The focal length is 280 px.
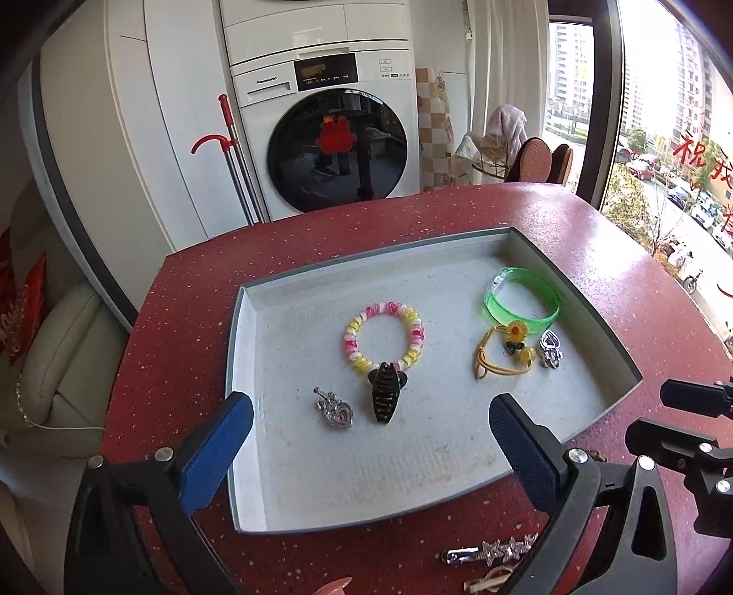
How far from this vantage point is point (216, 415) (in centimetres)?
8.5

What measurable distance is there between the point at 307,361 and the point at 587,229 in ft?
1.423

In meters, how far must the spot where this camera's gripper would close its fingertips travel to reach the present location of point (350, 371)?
0.081

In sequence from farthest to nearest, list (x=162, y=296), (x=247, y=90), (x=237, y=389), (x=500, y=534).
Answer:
(x=247, y=90)
(x=162, y=296)
(x=237, y=389)
(x=500, y=534)

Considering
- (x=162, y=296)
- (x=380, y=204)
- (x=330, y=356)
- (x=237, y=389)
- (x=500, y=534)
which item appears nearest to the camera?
(x=500, y=534)

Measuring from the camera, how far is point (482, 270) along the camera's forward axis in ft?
0.896

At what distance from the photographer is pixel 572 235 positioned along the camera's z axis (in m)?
0.316

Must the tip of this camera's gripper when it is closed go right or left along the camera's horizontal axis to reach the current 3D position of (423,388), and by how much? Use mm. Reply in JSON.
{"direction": "right", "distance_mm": 38}

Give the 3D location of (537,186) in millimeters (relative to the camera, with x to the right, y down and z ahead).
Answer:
(315, -238, 425)

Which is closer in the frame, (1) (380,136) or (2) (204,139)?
(2) (204,139)

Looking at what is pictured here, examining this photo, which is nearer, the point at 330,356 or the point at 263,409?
the point at 263,409

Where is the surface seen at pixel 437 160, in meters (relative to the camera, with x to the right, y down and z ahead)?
(0.279, -0.630, 1.021)

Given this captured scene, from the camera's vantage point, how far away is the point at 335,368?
214mm

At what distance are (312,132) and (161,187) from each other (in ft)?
1.668

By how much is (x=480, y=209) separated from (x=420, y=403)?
0.309 meters

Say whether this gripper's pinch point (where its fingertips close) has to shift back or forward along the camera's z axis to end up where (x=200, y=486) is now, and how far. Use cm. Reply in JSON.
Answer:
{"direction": "back", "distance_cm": 6.9}

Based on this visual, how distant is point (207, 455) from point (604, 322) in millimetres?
266

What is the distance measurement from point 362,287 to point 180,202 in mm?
838

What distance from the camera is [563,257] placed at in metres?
0.285

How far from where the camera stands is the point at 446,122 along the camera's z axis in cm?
90.9

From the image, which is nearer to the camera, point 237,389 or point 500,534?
point 500,534

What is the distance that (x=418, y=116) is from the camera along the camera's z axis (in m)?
0.881

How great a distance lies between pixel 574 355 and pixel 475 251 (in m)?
0.148

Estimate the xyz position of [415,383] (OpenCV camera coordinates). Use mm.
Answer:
(33, 50, 197)

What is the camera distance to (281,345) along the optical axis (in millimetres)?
235

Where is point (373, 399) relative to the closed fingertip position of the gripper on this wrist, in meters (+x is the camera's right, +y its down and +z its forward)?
(0.003, 0.021, 0.047)

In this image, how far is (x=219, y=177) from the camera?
81.0cm
